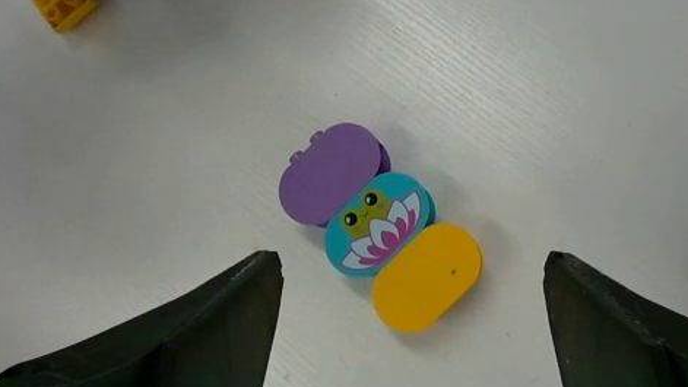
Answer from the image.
Q1. Is the purple oval plastic brick at column 345, row 156 less than 0.017 metres wide from edge to edge?
A1. No

Q2. How do I get the orange oval plastic brick at column 438, row 265 to the location of the purple oval plastic brick at column 345, row 156? Answer in camera directions: left/right, up/down, forward/back. I need it in metres. Round it. Positive means left and down and forward.
A2. +0.05, -0.06, +0.02

Q3. Is the orange oval plastic brick at column 438, row 265 broader than 0.02 metres?
A3. Yes

